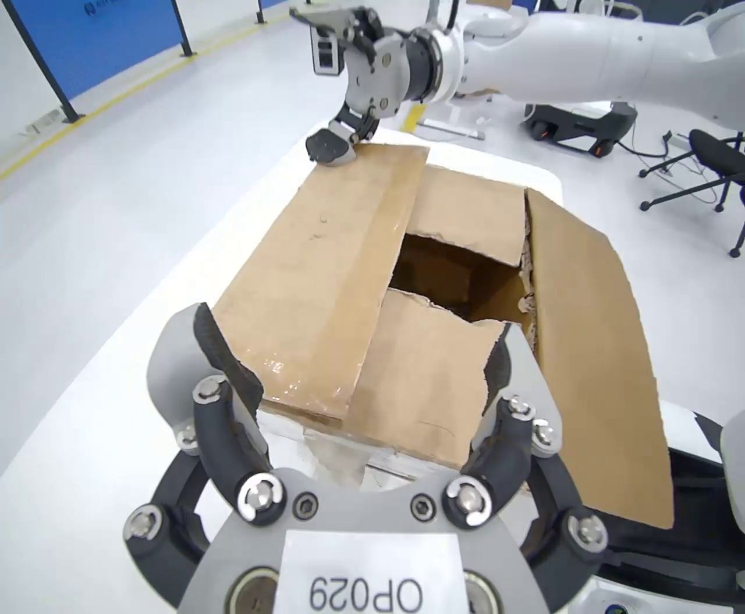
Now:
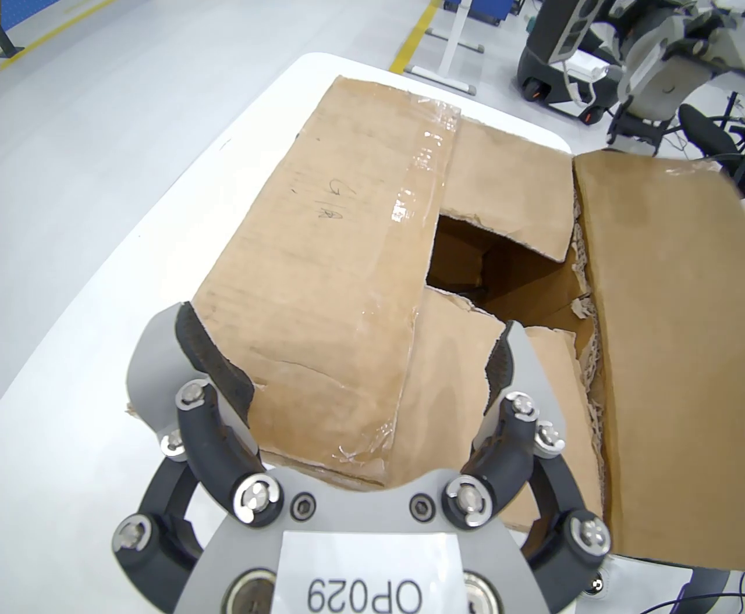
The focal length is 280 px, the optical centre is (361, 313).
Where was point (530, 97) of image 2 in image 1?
[539, 137]
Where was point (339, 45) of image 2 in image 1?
hidden
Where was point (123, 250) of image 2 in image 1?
[171, 280]
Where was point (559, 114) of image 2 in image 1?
[568, 150]
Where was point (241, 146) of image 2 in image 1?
[267, 198]
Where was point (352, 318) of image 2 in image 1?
[329, 312]
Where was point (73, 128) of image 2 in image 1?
[129, 186]
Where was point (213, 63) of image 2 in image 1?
[250, 129]
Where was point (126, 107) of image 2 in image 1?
[175, 168]
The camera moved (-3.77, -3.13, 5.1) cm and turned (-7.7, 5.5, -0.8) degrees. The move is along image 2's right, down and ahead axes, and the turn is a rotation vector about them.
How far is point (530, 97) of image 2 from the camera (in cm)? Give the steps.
Match in image 1: (539, 137)
Lens distortion: too large to triangulate
Estimated depth ≈ 179.7 cm
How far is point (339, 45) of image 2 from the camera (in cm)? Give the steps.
Match in image 1: hidden, so can't triangulate
Estimated depth ≈ 182.3 cm
